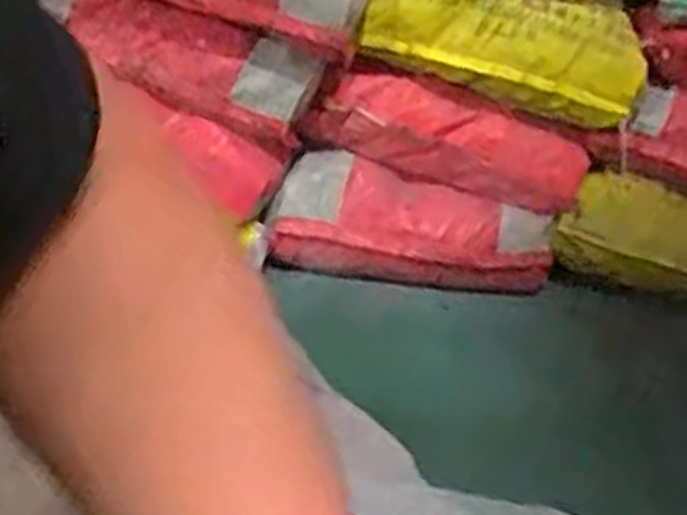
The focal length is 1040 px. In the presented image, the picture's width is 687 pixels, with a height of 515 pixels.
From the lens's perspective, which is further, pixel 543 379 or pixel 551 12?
pixel 543 379

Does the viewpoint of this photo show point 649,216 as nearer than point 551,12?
No

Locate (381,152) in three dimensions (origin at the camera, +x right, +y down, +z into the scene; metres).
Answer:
(0.044, -0.122, 1.202)

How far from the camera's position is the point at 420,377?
125.1 cm

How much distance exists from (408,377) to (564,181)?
0.30 metres

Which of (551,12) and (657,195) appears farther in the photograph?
(657,195)

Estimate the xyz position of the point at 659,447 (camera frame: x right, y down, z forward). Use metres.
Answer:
(0.345, 0.208, 1.138)

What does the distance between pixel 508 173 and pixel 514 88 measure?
119 millimetres

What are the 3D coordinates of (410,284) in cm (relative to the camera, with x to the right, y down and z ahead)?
(8.0, 3.3, 124.7)

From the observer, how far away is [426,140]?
46.91 inches

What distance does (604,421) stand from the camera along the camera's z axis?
115.9cm

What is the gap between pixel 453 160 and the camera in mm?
1204

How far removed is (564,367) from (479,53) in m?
0.37

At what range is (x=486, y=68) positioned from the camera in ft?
3.61

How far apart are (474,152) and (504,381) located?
26.8 cm

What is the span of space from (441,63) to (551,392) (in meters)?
0.39

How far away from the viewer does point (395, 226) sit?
4.034ft

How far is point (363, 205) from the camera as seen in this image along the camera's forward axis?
122.3 cm

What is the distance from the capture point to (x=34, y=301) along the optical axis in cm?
32.0

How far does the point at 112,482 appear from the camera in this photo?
319 millimetres

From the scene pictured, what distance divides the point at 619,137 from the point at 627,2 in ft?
0.53
